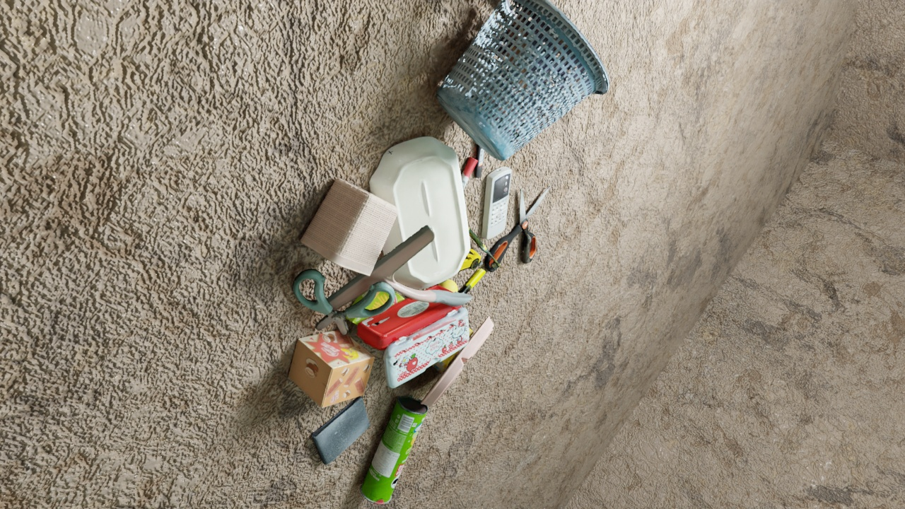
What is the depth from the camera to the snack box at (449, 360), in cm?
133.5
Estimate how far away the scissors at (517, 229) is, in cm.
139.8
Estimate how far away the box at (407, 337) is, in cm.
114.2
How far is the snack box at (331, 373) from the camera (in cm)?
106.7
